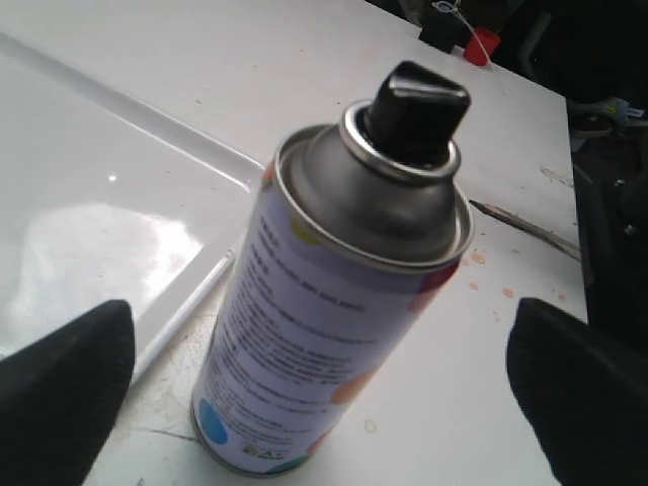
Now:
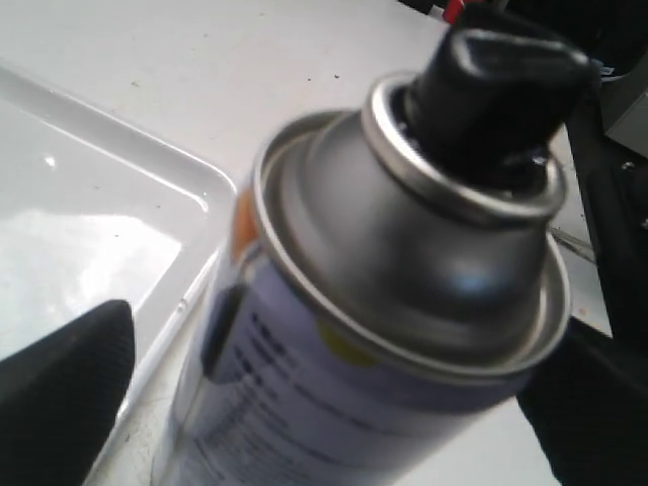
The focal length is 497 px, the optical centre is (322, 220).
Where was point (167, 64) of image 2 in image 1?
[223, 86]
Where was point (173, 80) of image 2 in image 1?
[228, 98]
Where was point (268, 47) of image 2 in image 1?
[305, 76]
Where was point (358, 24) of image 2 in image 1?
[385, 60]
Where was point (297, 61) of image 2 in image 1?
[328, 87]
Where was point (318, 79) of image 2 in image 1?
[345, 102]
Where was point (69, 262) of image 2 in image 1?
[148, 220]
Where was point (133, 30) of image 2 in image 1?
[198, 60]
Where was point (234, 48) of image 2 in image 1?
[277, 76]
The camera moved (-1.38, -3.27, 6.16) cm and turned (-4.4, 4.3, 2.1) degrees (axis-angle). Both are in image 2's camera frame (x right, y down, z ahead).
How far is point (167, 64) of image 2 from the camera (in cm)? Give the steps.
Same point in image 1: (223, 86)
Lens distortion: small
With the camera's turn undone = (223, 86) rotated by (4.4, -4.3, -2.1) degrees = (175, 46)
Disparity in y = 46 - 64 = -18 px
Pixels from centre = 46 - 220 = -174 px
Depth = (focal length * move down - pixels from centre * move ahead) / disparity = (497 * (-3.27) - (-174) * 6.16) / (-18) = (-1625.19 - (-1071.84)) / (-18) = -553.35 / (-18) = 30.7 cm
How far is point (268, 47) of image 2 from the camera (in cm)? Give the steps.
Same point in image 1: (305, 76)
Lens distortion: small
With the camera's turn undone = (305, 76) rotated by (4.4, -4.3, -2.1) degrees = (260, 34)
Disparity in y = 34 - 47 = -13 px
Pixels from centre = 34 - 220 = -186 px
Depth = (focal length * move down - pixels from centre * move ahead) / disparity = (497 * (-3.27) - (-186) * 6.16) / (-13) = (-1625.19 - (-1145.76)) / (-13) = -479.43 / (-13) = 36.9 cm
